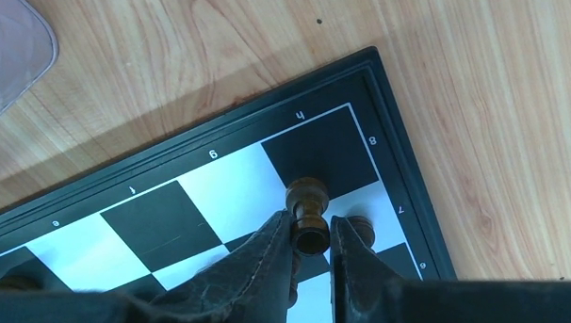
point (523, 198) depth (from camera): 189 millimetres.
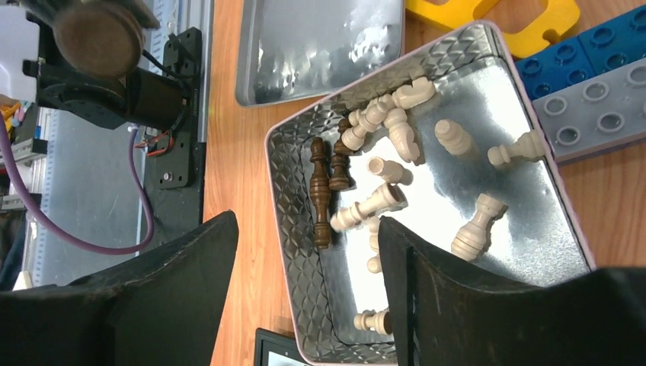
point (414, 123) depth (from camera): 236 millimetres.
